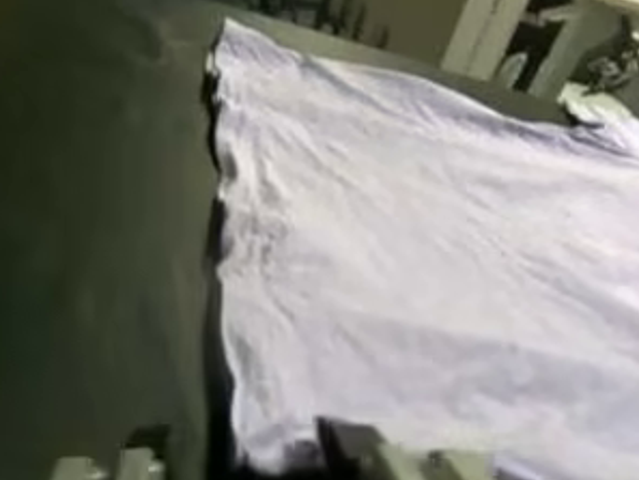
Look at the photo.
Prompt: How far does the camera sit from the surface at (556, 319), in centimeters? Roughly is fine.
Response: 37 centimeters.

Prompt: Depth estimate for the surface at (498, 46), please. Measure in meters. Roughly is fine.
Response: 1.40 meters.

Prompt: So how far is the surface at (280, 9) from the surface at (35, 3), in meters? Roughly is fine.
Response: 3.21 meters.

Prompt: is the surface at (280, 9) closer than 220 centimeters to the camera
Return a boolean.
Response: False

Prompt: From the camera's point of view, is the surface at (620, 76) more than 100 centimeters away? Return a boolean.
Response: True

